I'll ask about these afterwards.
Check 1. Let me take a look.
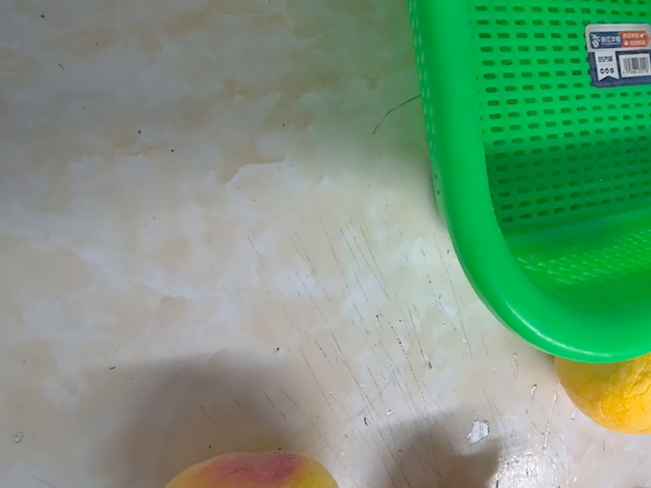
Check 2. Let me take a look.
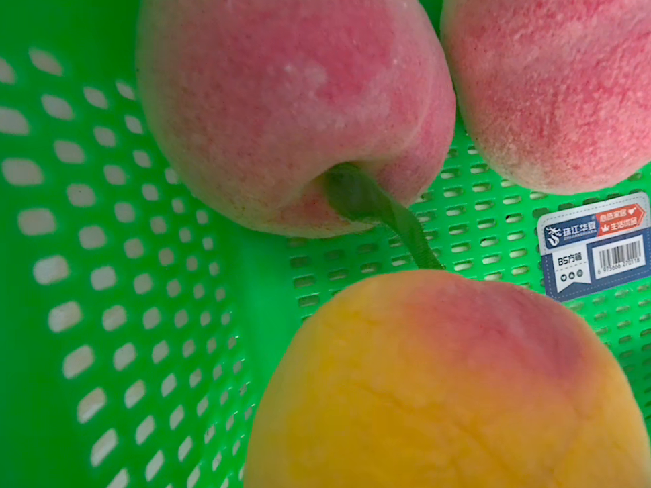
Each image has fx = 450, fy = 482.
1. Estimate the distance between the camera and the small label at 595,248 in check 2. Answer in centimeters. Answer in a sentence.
The range from the camera to the small label at 595,248 in check 2 is 16.0 cm.
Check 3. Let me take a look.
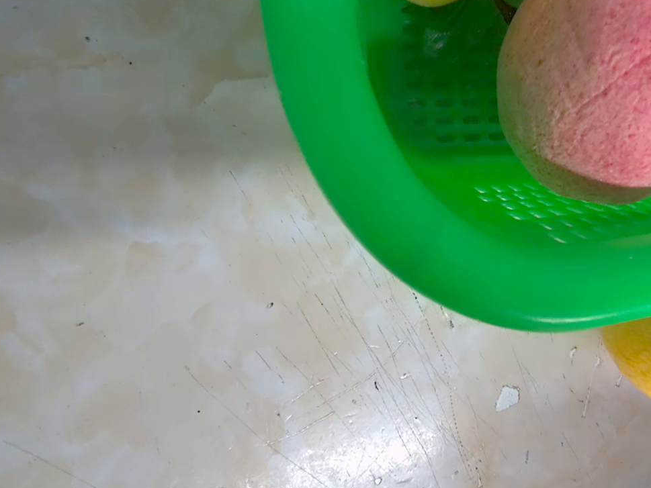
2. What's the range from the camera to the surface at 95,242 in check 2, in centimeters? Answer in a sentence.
The range from the camera to the surface at 95,242 in check 2 is 10.1 cm.
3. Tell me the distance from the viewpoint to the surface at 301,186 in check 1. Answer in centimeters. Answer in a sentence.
As far as I can tell, the surface at 301,186 in check 1 is 21.6 cm from the camera.
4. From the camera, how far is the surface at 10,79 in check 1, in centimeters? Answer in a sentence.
Along the camera's viewing axis, the surface at 10,79 in check 1 is 20.0 cm out.
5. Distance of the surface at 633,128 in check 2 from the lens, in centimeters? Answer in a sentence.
The camera depth at the surface at 633,128 in check 2 is 9.6 cm.
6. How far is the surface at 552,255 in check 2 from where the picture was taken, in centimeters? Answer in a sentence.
The surface at 552,255 in check 2 has a depth from the camera of 16.0 cm.
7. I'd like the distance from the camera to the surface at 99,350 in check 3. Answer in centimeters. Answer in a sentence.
The distance between the lens and the surface at 99,350 in check 3 is 18.1 cm.
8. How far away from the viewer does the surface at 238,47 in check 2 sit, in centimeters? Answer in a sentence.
The z-distance from the camera to the surface at 238,47 in check 2 is 8.8 cm.
